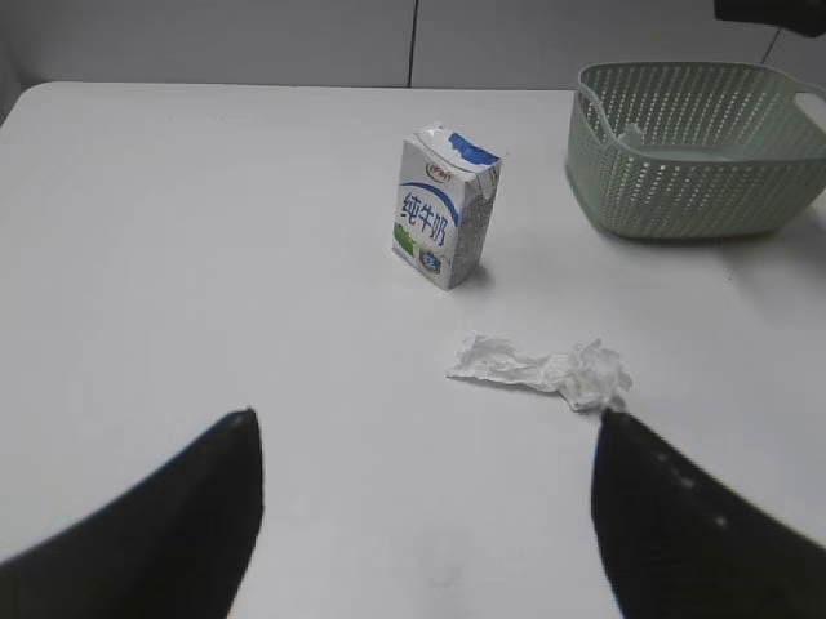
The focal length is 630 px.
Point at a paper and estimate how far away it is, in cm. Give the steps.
Location: (589, 374)
Opposite edges: (453, 367), (630, 378)
Size in the image = √((630 - 453)² + (378 - 367)²) = 177 px
Physical size ≈ 10.6 cm
Depth = focal length × physical size / size in the image = 630 × 10.6 / 177 = 37.7 cm
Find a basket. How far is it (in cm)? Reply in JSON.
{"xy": [687, 148], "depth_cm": 63.5}
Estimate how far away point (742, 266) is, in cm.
50.5
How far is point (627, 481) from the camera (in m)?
0.102
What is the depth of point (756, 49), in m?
0.710
